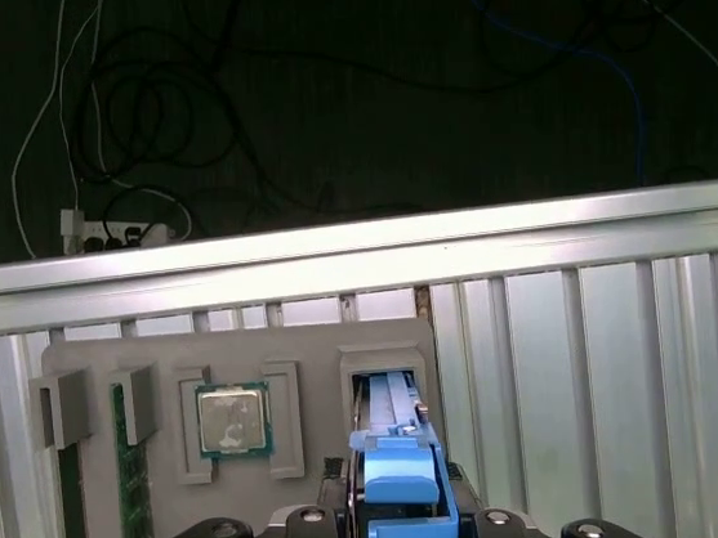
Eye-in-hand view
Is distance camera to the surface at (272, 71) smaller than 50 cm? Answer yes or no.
no
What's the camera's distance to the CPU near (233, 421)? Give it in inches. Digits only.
10.0
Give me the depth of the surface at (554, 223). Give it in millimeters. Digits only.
270
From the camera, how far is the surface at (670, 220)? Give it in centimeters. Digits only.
26.9
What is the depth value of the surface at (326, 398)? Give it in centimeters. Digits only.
26.2
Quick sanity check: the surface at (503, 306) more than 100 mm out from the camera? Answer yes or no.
yes
